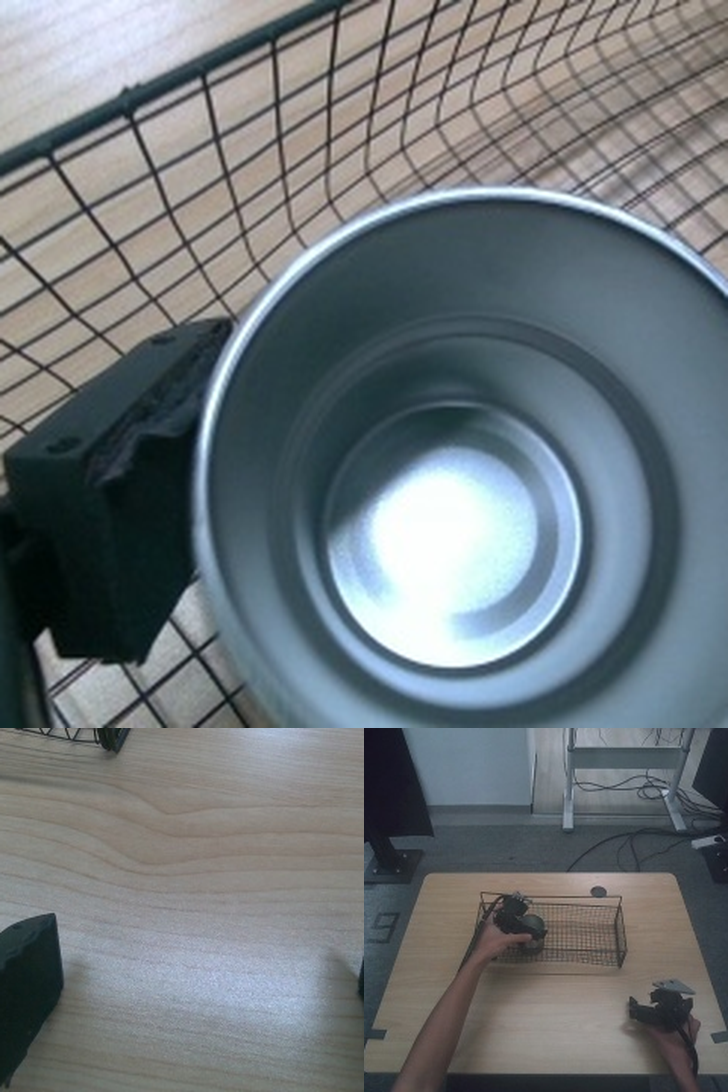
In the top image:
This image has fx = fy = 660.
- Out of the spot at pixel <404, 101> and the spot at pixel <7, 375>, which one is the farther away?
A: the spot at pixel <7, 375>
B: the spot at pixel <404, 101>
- B
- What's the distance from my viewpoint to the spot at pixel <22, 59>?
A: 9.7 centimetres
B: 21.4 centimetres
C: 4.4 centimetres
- B
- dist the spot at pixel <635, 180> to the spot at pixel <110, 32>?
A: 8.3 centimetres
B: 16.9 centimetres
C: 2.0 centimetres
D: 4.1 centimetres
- B
